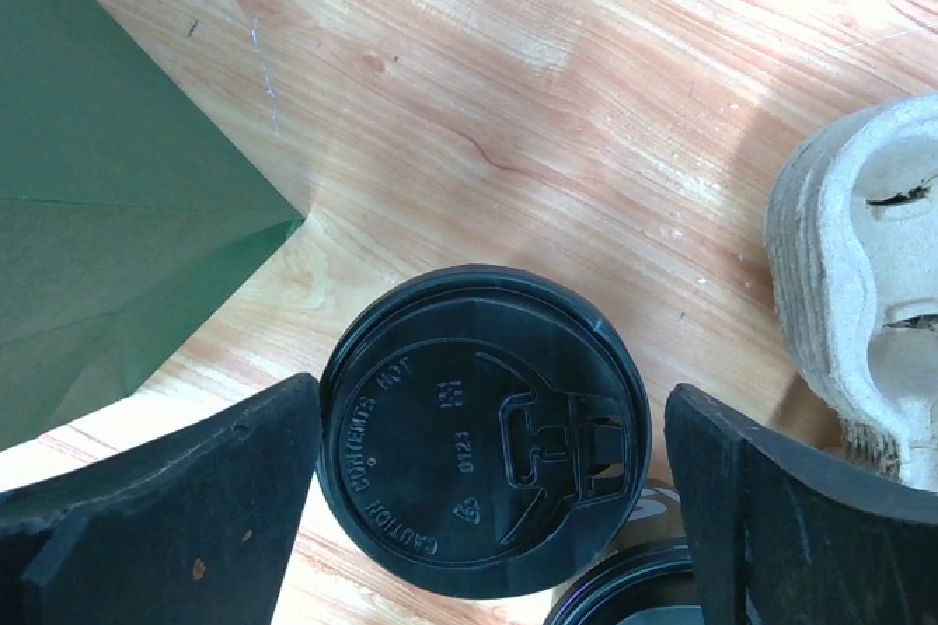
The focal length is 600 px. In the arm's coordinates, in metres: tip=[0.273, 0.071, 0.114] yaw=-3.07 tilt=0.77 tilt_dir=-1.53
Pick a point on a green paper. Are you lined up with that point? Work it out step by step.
Green paper: at (107, 215)
Going straight down, the gripper lands at: (491, 390)
Error right in the picture ~ -0.079 m
Error up in the picture ~ 0.042 m
Picture right, in the arm's axes = (cos(yaw), sin(yaw)) = (cos(-3.07), sin(-3.07)) = (-0.997, -0.072)
Picture up, in the arm's axes = (-sin(yaw), cos(yaw)) = (0.072, -0.997)
Move = error right * picture right + error up * picture up = -0.079 * (-0.997, -0.072) + 0.042 * (0.072, -0.997) = (0.082, -0.036) m
Goal = tip + move = (0.273, 0.071) + (0.082, -0.036) = (0.355, 0.035) m
Distance to move = sqrt(0.082**2 + (-0.036)**2) = 0.090 m
Lined up (within 0.02 m)? 0.090 >= 0.02, so no
